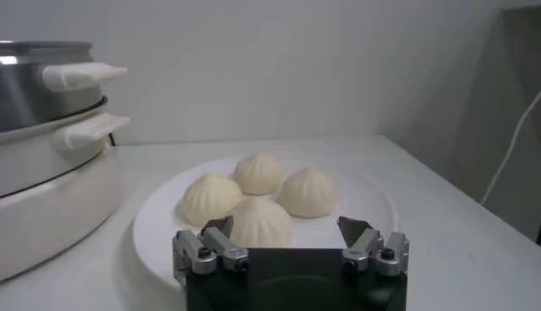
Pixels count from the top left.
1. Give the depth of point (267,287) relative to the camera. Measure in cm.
Around 13.3 cm.
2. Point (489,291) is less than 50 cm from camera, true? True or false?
True.
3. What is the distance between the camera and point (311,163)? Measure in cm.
Around 51.4 cm.
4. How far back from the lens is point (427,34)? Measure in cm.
Around 63.8 cm.
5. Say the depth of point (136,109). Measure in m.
Around 0.640 m.
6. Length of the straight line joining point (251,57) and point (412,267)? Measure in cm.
Around 51.2 cm.
